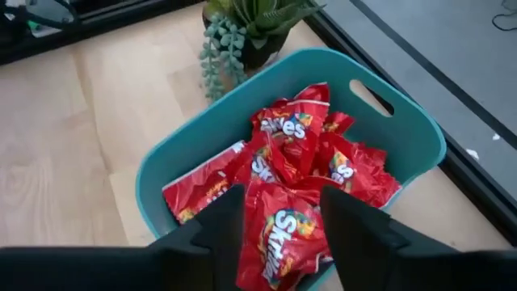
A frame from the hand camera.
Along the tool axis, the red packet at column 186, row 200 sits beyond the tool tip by 7.6 cm.
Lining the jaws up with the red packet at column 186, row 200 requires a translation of 6.7 cm left and 5.2 cm down.
